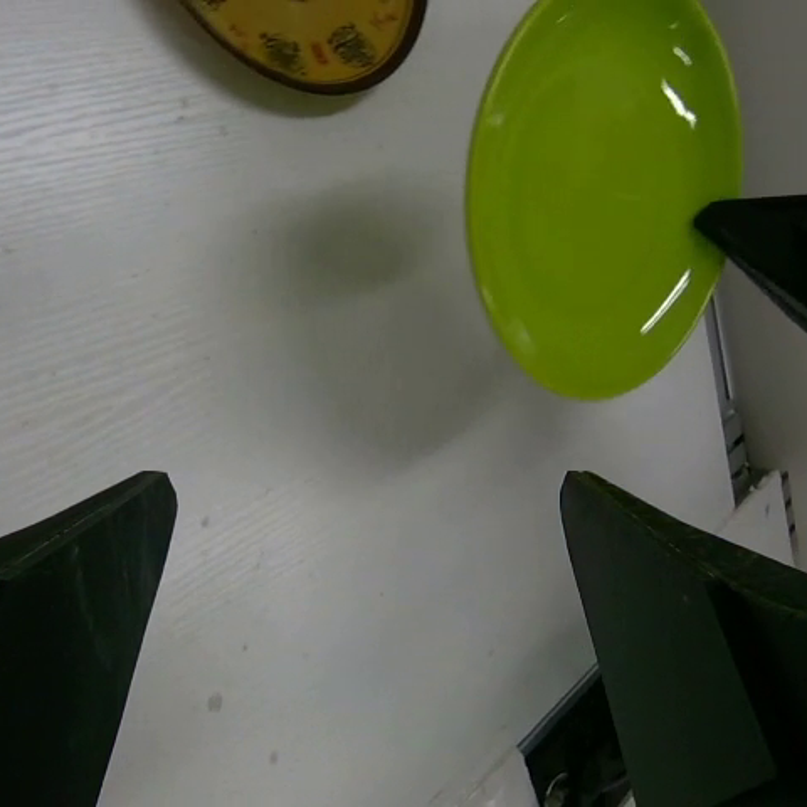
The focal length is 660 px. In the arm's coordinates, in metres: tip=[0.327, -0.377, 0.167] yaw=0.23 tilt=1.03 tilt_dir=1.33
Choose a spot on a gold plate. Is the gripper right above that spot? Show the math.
Gold plate: at (320, 46)
Spot straight below the gripper: (153, 448)
Offset right in the picture ≈ 0.075 m
Offset up in the picture ≈ 0.183 m
Picture right, in the arm's axes = (cos(yaw), sin(yaw)) = (cos(0.23), sin(0.23)) = (0.974, 0.228)
Picture up, in the arm's axes = (-sin(yaw), cos(yaw)) = (-0.228, 0.974)
Move = offset right × picture right + offset up × picture up = 0.075 × (0.974, 0.228) + 0.183 × (-0.228, 0.974) = (0.031, 0.195) m
New position = tip + move = (0.327, -0.377) + (0.031, 0.195) = (0.358, -0.182) m
Distance to move = √(0.031² + 0.195²) = 0.197 m
Lined up (within 0.02 m)? 0.197 ≥ 0.02, so no
